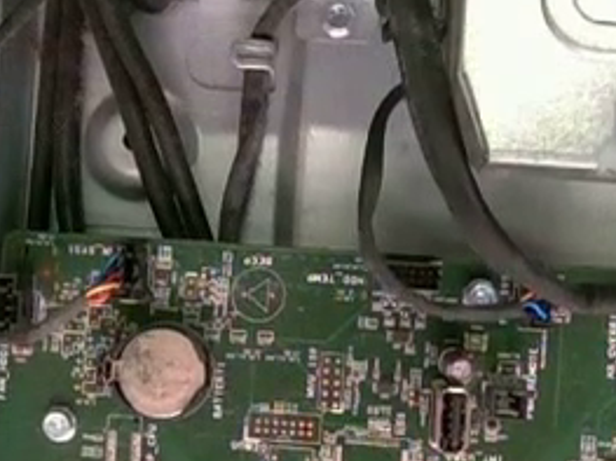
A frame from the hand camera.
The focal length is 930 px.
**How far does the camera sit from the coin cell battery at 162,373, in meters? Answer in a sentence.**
From the viewpoint of this photo, the coin cell battery at 162,373 is 0.21 m away.

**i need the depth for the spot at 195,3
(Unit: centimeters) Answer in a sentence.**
The range from the camera to the spot at 195,3 is 24 cm.

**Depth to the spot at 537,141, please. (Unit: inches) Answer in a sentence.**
The spot at 537,141 has a depth from the camera of 5 in.

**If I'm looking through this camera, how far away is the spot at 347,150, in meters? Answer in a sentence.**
From the lens, the spot at 347,150 is about 0.23 m away.

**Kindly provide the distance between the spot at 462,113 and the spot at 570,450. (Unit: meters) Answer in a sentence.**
From the spot at 462,113 to the spot at 570,450 it is 0.10 m.

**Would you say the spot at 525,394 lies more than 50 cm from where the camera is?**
No

